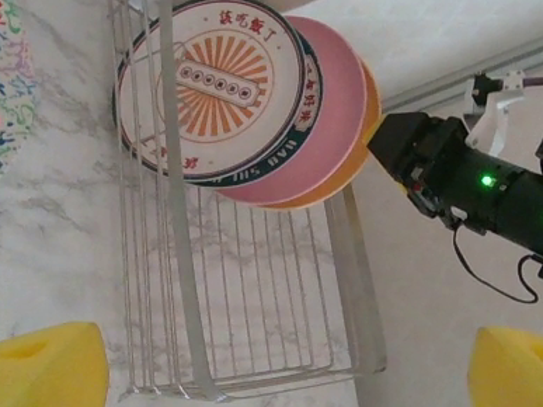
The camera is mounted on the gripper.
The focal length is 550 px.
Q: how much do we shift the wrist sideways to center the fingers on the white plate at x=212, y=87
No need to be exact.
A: Left 7 cm
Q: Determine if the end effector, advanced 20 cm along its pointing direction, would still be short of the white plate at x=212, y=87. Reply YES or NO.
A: YES
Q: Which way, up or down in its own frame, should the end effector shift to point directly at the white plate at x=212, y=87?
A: Down
